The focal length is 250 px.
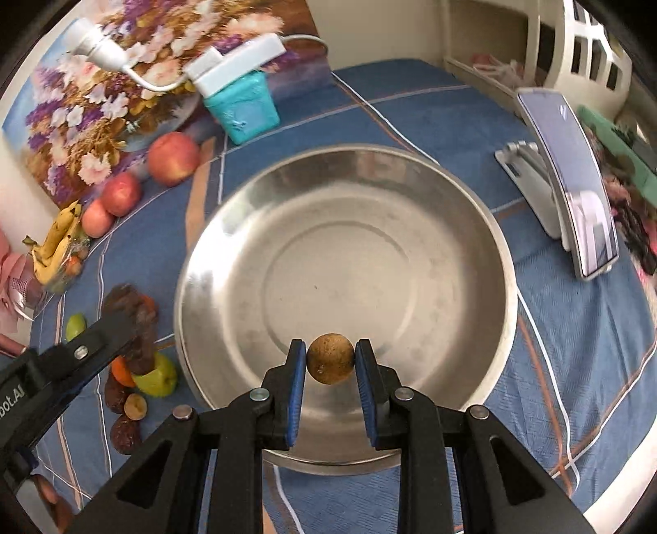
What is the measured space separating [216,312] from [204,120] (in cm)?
32.0

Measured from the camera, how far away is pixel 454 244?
0.16m

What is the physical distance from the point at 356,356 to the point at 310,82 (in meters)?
0.39

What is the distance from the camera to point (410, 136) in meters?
0.23

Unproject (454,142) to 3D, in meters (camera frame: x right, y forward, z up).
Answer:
(0.133, 0.212, 0.147)

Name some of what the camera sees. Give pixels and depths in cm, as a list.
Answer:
- shiny metal bowl (472,229): 14.9 cm
- small brown round fruit (330,358): 11.9 cm

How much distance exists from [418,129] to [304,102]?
0.18 metres

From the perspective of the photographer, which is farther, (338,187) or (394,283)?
(338,187)

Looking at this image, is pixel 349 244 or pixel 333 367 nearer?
pixel 333 367

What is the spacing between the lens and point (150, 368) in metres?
0.12

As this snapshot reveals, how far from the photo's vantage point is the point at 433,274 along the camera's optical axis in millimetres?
165

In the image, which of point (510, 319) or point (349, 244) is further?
point (349, 244)

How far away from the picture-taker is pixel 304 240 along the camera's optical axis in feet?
0.66

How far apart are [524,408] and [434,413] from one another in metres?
0.12

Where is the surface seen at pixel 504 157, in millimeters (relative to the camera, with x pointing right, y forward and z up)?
(181, 187, 127)

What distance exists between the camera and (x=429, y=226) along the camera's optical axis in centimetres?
17.7

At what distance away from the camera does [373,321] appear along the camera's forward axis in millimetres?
164

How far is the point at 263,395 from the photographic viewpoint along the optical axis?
0.08 metres
